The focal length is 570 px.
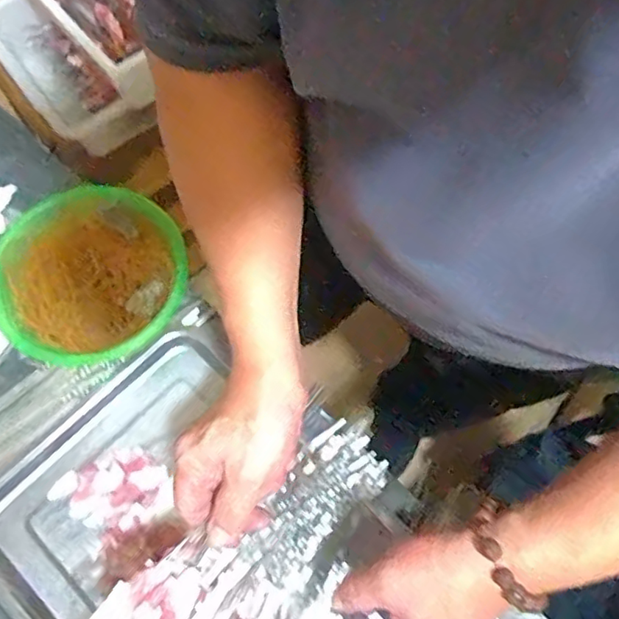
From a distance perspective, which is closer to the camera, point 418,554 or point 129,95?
point 418,554

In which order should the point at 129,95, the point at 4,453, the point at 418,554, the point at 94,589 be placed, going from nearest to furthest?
the point at 418,554, the point at 94,589, the point at 4,453, the point at 129,95

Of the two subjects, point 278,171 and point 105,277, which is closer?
point 278,171

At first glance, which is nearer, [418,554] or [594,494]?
[594,494]

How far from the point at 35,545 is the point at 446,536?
0.363 meters

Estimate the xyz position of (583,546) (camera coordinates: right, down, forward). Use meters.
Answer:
(0.154, 0.134, 0.324)

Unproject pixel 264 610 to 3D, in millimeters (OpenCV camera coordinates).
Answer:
(-37, 246, 466)

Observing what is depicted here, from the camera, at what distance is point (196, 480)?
38.5cm

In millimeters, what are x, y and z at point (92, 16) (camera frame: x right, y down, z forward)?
(-279, -376, 733)

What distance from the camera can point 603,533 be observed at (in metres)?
0.321

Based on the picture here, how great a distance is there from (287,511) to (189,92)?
0.347m

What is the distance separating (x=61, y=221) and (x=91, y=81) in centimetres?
32.2

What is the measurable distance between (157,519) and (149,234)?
26.8 cm

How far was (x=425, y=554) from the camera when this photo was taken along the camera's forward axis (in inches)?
14.25

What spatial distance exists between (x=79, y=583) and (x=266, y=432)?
10.22 inches

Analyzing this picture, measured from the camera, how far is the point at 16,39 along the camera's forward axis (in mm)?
799

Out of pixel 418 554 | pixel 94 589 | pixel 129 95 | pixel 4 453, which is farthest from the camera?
pixel 129 95

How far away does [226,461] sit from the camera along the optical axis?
1.208ft

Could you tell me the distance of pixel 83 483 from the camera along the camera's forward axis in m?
0.522

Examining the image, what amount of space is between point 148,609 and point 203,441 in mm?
114

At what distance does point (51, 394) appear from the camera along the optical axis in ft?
1.825

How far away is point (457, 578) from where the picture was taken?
34.7 cm

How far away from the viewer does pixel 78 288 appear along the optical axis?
548 millimetres
